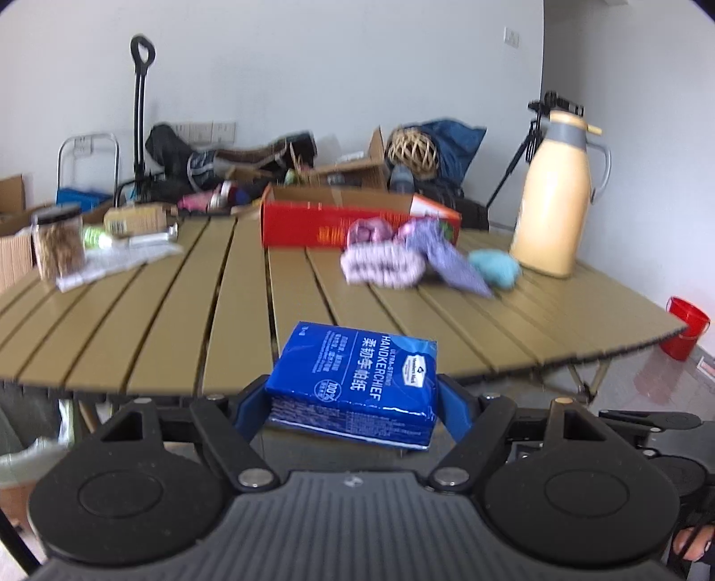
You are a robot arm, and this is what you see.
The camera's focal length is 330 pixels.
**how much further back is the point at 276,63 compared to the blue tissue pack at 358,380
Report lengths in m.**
By about 0.854 m.

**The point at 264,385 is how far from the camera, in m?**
Maybe 0.126 m.

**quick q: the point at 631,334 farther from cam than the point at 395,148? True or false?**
false

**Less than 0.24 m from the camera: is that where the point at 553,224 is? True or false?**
false

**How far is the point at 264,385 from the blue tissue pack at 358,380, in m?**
Looks like 0.037 m.

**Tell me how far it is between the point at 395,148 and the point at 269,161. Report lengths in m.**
Around 0.466 m, point to point.

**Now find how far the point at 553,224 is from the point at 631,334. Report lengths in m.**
My estimate is 0.250 m.

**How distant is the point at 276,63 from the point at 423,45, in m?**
Just about 0.610 m.

